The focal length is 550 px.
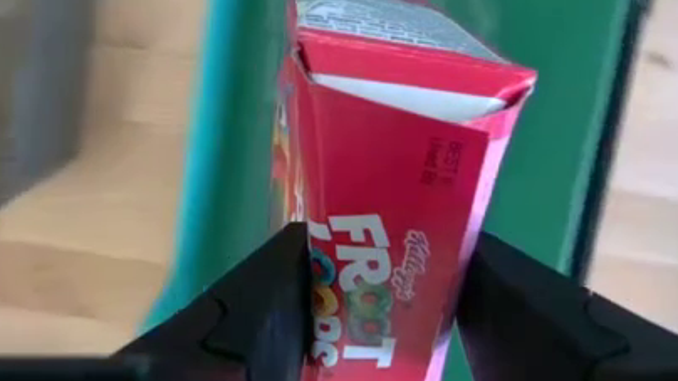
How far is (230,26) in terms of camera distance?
29.4 cm

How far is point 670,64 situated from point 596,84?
164mm

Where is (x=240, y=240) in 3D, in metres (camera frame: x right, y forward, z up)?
(-0.065, 0.362, -0.033)

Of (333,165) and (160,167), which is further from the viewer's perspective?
(160,167)

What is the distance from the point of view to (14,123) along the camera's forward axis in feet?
1.10

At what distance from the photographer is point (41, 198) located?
36.0 centimetres

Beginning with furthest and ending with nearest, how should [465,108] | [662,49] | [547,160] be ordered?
[662,49]
[547,160]
[465,108]

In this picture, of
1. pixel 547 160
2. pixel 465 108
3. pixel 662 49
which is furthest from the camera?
pixel 662 49

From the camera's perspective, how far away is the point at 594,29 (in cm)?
22.7

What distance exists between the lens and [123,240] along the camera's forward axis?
0.36 metres

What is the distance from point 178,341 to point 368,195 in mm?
34

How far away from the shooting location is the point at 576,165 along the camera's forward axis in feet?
0.76

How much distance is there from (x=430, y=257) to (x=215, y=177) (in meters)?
0.25

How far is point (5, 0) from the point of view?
333 millimetres

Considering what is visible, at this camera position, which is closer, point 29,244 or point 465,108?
point 465,108

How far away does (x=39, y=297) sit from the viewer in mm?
374

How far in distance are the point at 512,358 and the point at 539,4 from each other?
244 mm

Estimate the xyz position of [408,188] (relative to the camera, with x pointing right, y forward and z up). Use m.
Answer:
(0.010, 0.082, 0.000)

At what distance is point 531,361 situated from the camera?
2.93 inches

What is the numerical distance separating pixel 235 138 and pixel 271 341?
281 millimetres

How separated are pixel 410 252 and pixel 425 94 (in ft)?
0.09

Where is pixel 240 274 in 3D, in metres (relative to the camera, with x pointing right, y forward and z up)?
(-0.014, 0.082, -0.012)
